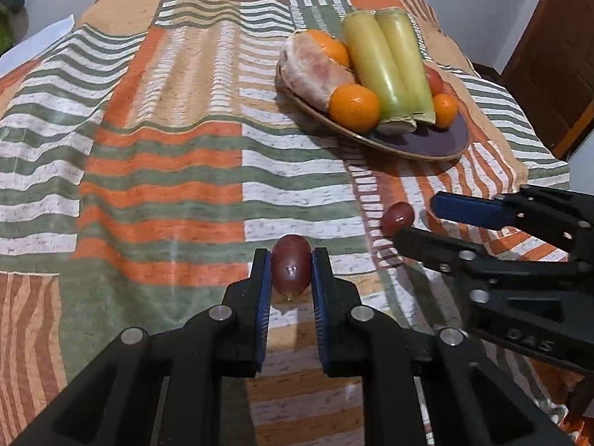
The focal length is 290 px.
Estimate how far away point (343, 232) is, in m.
0.176
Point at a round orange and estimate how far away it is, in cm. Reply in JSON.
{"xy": [354, 105], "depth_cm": 18.8}
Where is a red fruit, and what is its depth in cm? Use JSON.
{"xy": [399, 217], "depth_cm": 17.4}
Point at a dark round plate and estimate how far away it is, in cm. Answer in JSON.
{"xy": [428, 142], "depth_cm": 23.6}
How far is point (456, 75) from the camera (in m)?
0.351
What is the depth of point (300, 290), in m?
0.118
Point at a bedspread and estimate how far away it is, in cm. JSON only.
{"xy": [117, 180], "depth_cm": 16.5}
